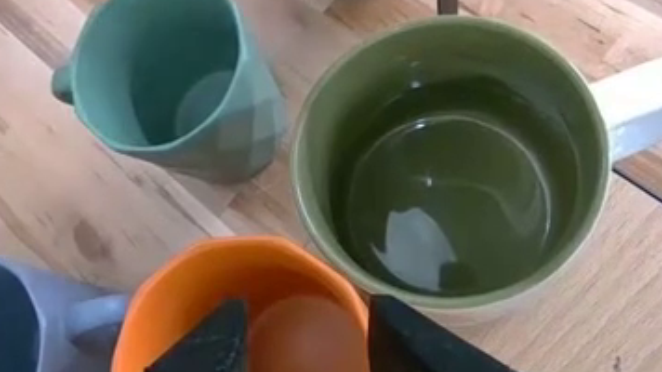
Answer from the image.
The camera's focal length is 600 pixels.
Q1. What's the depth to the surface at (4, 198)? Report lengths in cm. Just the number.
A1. 38.4

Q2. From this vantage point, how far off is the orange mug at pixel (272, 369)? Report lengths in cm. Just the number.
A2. 27.0

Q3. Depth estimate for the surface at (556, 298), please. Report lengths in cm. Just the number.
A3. 26.1

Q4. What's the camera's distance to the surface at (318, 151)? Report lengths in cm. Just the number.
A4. 22.5

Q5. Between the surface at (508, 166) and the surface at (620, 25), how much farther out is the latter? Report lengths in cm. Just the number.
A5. 5.4

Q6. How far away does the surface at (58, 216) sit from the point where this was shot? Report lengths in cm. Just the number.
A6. 37.2

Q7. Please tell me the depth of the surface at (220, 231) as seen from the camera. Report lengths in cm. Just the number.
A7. 34.7

